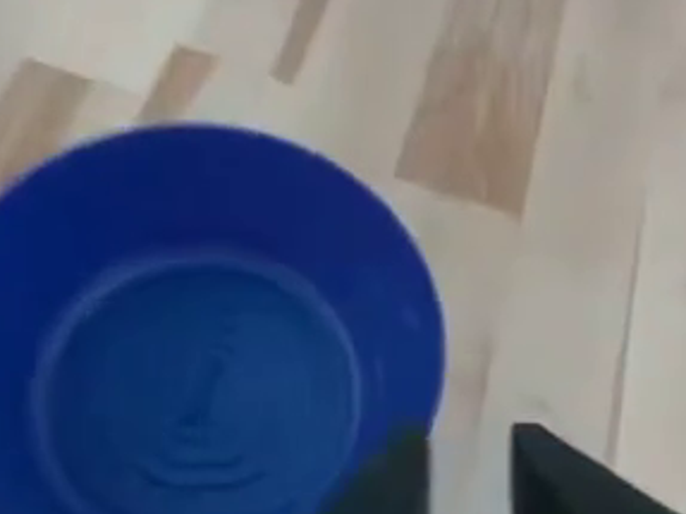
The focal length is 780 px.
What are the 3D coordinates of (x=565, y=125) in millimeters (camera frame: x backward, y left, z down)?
(-295, -85, -50)

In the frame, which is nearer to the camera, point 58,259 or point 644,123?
point 58,259

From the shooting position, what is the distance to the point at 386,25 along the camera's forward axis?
1.009 ft

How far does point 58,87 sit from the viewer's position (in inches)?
10.69

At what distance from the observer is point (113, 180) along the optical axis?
8.34 inches

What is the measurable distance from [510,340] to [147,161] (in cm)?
12.1

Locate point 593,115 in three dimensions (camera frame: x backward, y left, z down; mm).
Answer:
(-300, -97, -54)

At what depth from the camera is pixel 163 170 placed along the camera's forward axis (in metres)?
0.216

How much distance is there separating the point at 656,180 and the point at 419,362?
0.144 metres

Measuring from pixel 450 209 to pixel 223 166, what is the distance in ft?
0.281

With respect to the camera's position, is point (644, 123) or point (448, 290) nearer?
point (448, 290)

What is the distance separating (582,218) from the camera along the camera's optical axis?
0.273 m

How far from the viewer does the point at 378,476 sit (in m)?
0.085

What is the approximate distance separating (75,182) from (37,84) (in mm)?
83

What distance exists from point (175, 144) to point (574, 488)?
0.158 m

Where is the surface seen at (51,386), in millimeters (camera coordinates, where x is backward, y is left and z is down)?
(-216, 79, 36)

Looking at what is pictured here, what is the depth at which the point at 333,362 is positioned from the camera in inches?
9.09

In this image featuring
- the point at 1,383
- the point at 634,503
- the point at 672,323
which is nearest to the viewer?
the point at 634,503

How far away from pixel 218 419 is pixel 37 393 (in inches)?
1.92

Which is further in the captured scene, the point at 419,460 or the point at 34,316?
the point at 34,316

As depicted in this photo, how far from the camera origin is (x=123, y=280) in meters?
0.232

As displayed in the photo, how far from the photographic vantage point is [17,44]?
27.8 centimetres

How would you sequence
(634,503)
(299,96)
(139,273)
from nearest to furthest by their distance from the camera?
(634,503) → (139,273) → (299,96)
